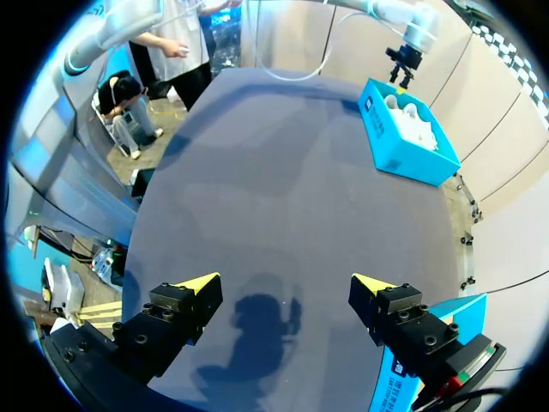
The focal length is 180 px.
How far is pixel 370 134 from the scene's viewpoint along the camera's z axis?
523 mm

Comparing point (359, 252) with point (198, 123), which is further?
point (198, 123)

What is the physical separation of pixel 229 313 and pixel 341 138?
55.8 cm

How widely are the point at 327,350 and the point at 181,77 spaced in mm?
1304

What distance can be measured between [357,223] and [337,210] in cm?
5.7

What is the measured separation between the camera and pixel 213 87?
1.958 feet

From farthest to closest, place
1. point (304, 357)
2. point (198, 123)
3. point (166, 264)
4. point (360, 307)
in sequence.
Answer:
point (198, 123) → point (166, 264) → point (304, 357) → point (360, 307)

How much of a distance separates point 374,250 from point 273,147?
0.37m

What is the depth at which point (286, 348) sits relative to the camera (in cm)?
28.5

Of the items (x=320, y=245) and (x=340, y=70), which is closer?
(x=320, y=245)

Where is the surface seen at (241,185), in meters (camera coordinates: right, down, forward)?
(-0.107, -0.060, 0.416)

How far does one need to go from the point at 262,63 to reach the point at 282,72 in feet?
4.48

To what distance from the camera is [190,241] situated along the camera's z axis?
351 millimetres

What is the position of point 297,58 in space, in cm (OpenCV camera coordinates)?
(10.8, -159.2, 139.3)

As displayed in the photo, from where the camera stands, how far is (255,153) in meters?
0.46

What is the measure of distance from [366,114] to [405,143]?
25.2cm

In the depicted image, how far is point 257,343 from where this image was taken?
0.28 metres

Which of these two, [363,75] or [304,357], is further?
[363,75]

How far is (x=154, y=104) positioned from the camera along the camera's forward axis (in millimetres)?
1685

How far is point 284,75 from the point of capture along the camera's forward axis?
2.215ft

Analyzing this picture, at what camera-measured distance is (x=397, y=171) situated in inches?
18.51

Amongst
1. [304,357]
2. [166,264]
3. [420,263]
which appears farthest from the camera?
[420,263]

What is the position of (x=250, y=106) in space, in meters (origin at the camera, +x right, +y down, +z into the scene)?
(-0.125, -0.366, 0.545)
